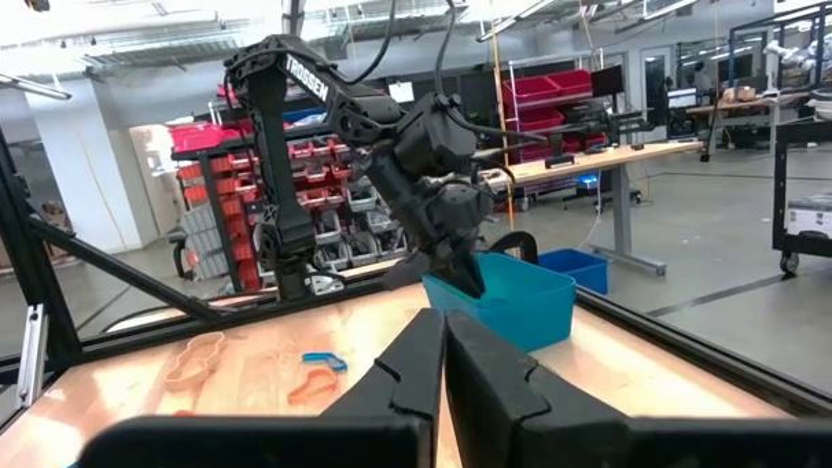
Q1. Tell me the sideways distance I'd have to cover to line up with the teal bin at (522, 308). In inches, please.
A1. Probably 4.9 in to the right.

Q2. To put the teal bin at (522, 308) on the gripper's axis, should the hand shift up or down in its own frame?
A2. Shift down.

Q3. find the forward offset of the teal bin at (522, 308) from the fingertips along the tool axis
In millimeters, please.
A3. Still 328 mm.

